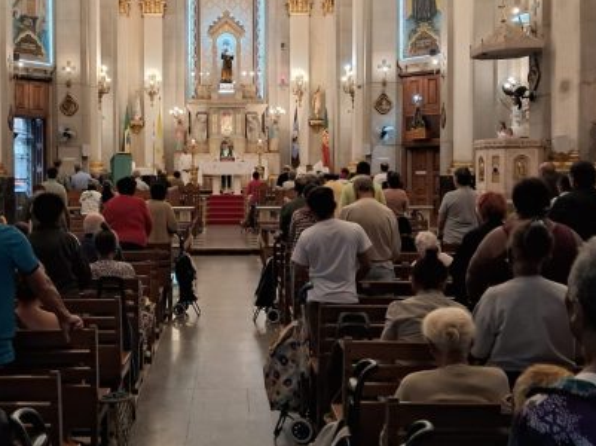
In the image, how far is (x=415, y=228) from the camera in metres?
15.3

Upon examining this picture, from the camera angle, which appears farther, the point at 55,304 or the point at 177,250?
the point at 177,250

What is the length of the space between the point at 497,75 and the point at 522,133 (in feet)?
11.7

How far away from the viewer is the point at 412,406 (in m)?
3.60

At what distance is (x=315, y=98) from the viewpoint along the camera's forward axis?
1400 inches

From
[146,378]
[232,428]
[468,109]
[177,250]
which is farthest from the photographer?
[468,109]

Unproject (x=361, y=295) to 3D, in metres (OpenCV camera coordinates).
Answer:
(0.49, 0.56, 7.29)

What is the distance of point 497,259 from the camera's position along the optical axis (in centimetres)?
562

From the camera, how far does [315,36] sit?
36334 mm

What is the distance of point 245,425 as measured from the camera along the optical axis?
6.92 m

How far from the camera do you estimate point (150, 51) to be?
119ft

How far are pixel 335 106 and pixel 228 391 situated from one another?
2611 centimetres

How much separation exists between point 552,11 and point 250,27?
78.9 feet

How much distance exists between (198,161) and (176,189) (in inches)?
440

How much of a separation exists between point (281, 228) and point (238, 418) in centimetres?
485

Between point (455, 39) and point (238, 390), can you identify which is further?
point (455, 39)

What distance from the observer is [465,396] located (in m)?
3.84

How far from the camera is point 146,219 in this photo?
10.1m

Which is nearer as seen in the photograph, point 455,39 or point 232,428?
point 232,428

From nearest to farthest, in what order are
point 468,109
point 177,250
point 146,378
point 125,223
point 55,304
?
point 55,304, point 146,378, point 125,223, point 177,250, point 468,109

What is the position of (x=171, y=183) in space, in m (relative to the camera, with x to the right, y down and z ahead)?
(-3.70, -1.15, 26.93)

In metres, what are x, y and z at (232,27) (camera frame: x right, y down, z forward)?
(-2.74, -8.19, 38.54)

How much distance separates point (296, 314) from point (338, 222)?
194cm
